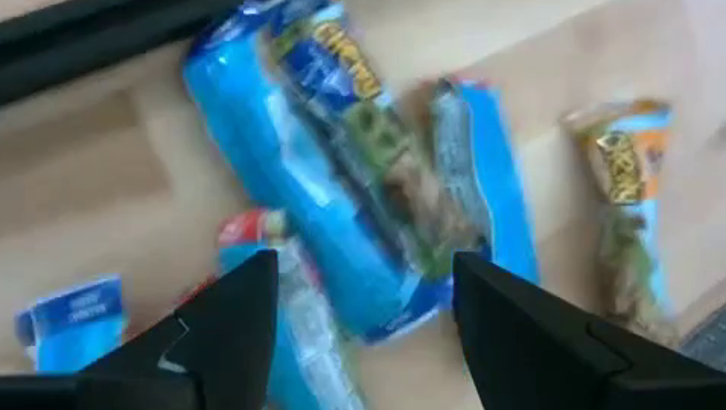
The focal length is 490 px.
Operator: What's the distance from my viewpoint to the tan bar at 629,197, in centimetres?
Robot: about 22.6 centimetres
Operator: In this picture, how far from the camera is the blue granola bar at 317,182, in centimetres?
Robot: about 17.1 centimetres
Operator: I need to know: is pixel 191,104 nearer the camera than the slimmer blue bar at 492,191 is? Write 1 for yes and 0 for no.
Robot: 1
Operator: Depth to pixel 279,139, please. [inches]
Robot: about 6.4 inches
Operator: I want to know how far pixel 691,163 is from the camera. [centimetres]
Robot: about 27.2 centimetres
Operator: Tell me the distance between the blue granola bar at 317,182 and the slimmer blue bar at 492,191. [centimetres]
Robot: about 7.3 centimetres
